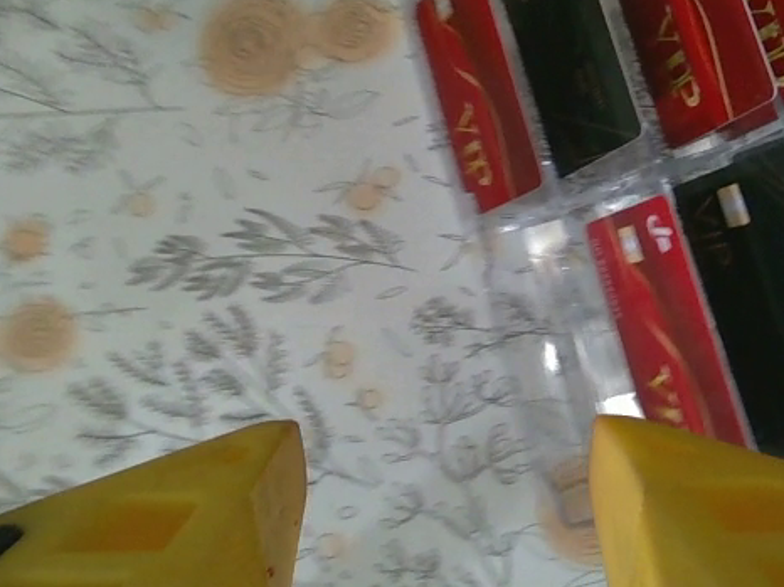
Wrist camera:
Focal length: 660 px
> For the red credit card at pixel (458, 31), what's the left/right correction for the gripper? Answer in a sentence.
The arm's lateral step to align the jaws with the red credit card at pixel (458, 31) is 0.3 inches right.
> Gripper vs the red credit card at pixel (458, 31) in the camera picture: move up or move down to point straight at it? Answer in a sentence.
In the camera picture, the jaws need to travel toward the red credit card at pixel (458, 31) by going up.
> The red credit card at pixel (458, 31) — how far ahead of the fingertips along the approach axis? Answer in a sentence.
The fingertips would draw level with the red credit card at pixel (458, 31) after a forward move of 6.4 inches.
